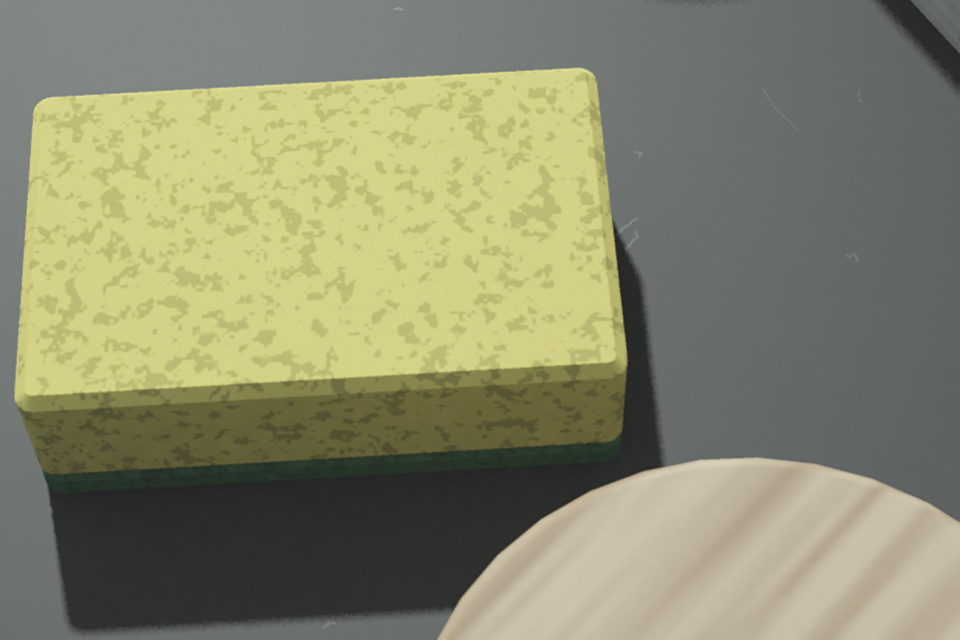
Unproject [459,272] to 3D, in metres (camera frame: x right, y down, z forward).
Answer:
(-0.004, -0.008, 0.381)

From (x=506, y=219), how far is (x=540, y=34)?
76mm

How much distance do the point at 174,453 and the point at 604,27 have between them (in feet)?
0.44

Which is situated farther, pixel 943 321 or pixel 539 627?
pixel 943 321

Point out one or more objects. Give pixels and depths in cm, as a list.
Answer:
- sponge (320,282): 38.0 cm

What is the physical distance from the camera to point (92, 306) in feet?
1.24

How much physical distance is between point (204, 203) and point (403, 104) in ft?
0.14

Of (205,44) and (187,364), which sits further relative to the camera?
(205,44)

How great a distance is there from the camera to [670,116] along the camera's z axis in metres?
0.44

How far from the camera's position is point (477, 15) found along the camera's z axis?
453 millimetres

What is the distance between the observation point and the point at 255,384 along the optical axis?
0.37 metres

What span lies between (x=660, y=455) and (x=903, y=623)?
0.469 ft

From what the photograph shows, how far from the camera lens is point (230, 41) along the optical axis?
0.45 m

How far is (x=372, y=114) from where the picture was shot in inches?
15.73

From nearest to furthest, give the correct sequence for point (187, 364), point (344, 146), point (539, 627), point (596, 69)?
point (539, 627) → point (187, 364) → point (344, 146) → point (596, 69)

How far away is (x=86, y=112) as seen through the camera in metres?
0.40

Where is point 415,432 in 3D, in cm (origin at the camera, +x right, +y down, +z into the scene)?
(-1.1, 2.0, 38.2)

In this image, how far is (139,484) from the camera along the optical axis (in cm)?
39.2
